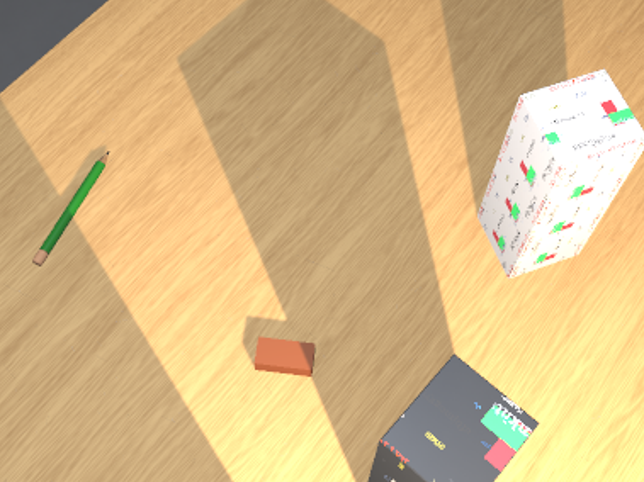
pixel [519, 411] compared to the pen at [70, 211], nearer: pixel [519, 411]
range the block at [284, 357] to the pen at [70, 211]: 24.3cm
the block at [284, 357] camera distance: 77.0cm
